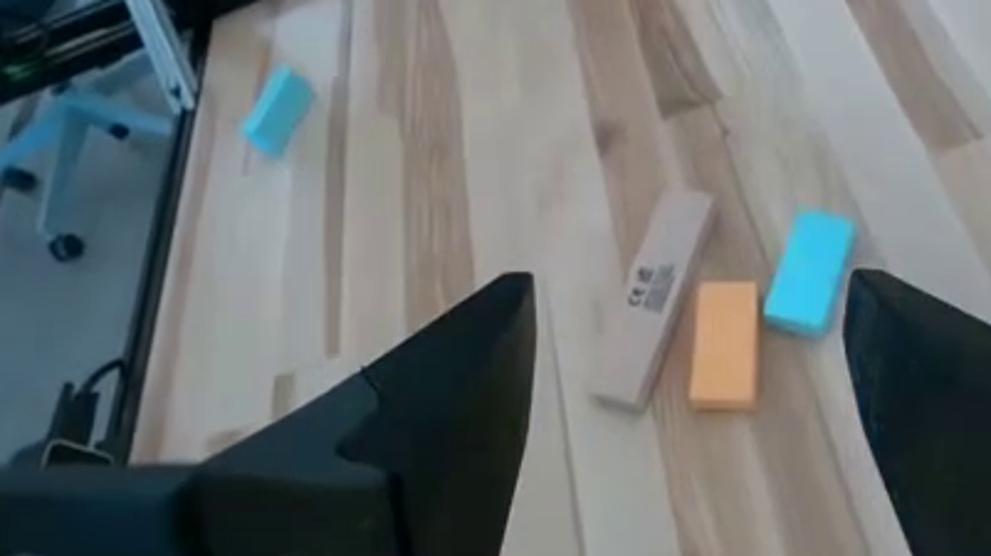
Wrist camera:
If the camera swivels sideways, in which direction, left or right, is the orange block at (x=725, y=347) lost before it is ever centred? left
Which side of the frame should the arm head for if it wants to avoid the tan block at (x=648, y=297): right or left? left
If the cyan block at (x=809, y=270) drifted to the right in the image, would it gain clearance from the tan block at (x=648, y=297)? yes
